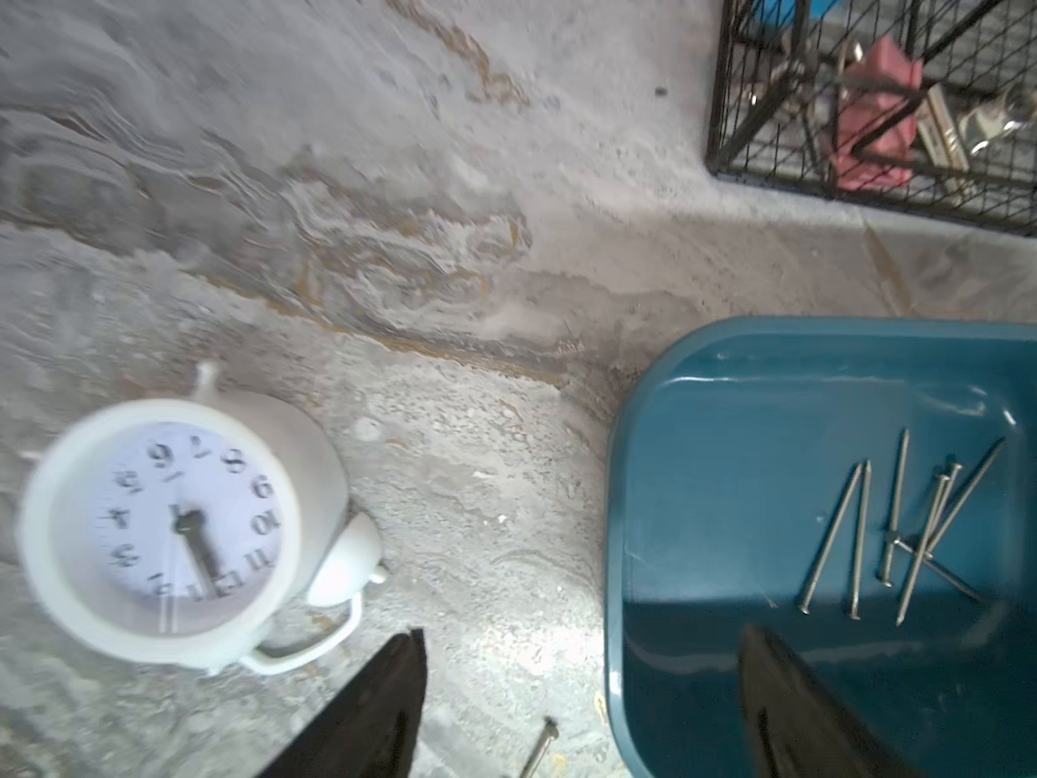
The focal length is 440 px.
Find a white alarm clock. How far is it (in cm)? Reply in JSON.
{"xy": [166, 533], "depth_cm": 15.6}
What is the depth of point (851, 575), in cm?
22.2
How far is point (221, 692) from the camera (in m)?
0.19
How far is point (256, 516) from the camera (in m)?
0.16
